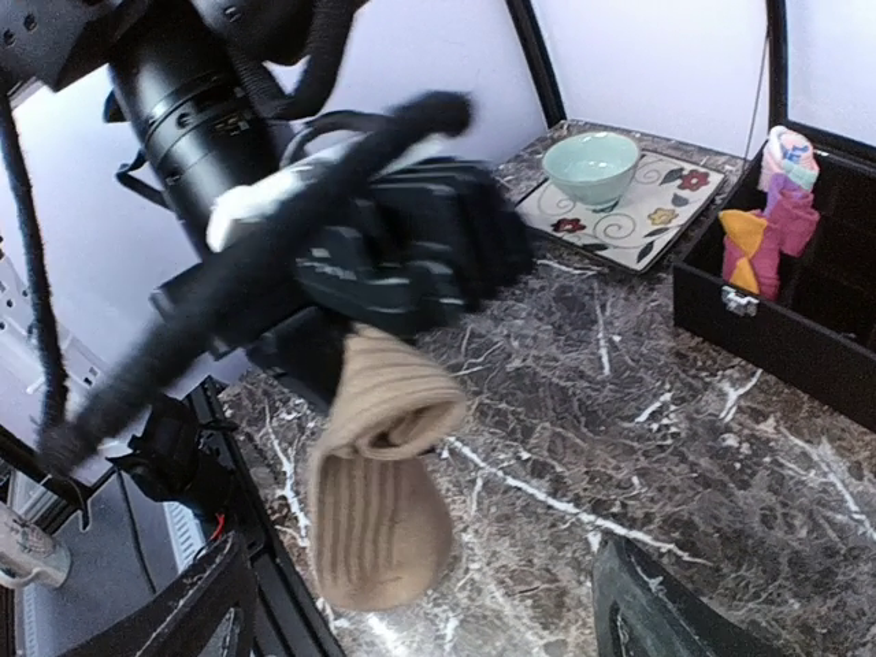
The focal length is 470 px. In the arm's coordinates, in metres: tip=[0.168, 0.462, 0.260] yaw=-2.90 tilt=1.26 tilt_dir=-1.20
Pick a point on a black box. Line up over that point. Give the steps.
Black box: at (810, 336)
Spot straight below the gripper: (564, 650)
Offset right in the image ≈ 0.223 m
Offset up in the image ≈ 0.150 m
Image right, in the arm's axes = (cos(yaw), sin(yaw)) = (cos(-2.90), sin(-2.90)) = (-0.971, -0.239)
Image up, in the arm's axes = (-sin(yaw), cos(yaw)) = (0.239, -0.971)
Move = offset right × image right + offset up × image up = 0.223 × (-0.971, -0.239) + 0.150 × (0.239, -0.971) = (-0.181, -0.199) m
Target = tip + move = (0.168, 0.462) + (-0.181, -0.199) = (-0.013, 0.263) m
Distance to move = √((-0.181)² + (-0.199)²) = 0.269 m
Lined up to begin with (within 0.02 m)? 0.269 ≥ 0.02, so no
